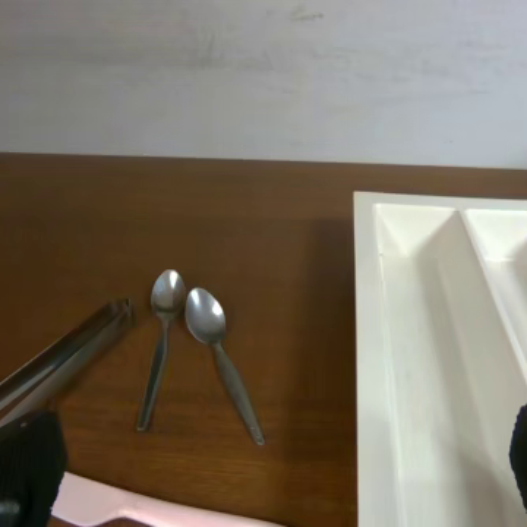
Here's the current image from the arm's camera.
<question>How far apart are the jaw tips and the utensil @ <204, 308> in inches? A rough figure will do.</question>
<answer>Roughly 10 in.</answer>
<question>Fingertips to the slim metal handle @ <229, 374>, what's the distance in inches? A rough figure will do.</question>
<answer>Estimated at 9 in.</answer>
